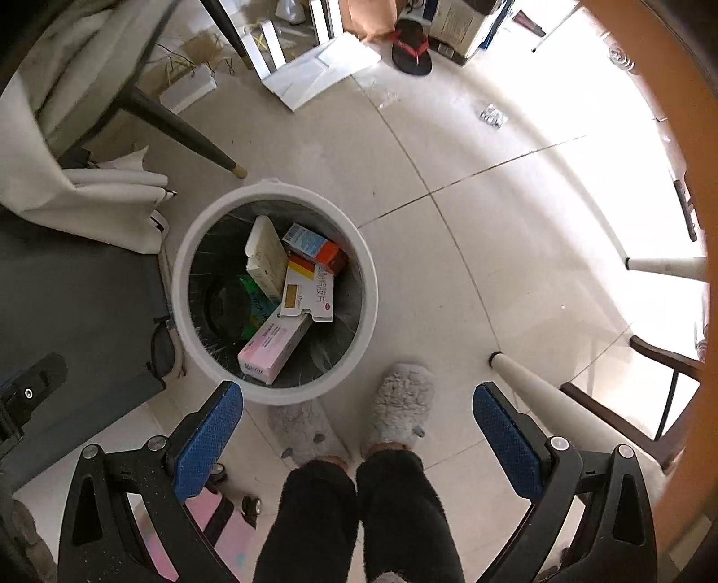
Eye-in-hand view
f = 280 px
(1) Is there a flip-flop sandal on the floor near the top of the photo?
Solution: Yes, a dark flip-flop with a red strap is on the floor there.
(2) In terms of distance to the camera, which is greater: the white round trash bin at (184, 269) or the cream box at (267, 258)?
Solution: the cream box
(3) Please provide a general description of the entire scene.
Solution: The photo looks down on an indoor tiled floor, where a person in dark trousers and slippers stands beside a round bin holding several discarded packages. Furniture legs and pale fabric surround the area, and assorted items lie on the floor near the top. Two dark gripper jaws with blue pads extend into view from the bottom.
(4) What distance is the pink box at (274, 343) from the camera at, in millimetres?
Solution: 335 mm
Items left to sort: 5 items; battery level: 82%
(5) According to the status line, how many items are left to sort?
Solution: 5 items
(6) how far is it the white round trash bin at (184, 269) to point (221, 263)
Report lengths in millimetres.
Solution: 65 mm
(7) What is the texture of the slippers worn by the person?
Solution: Fluffy and fleecy
(8) how far between the pink box at (274, 343) and the cream box at (267, 258)
Report lengths in millimetres.
Solution: 109 mm
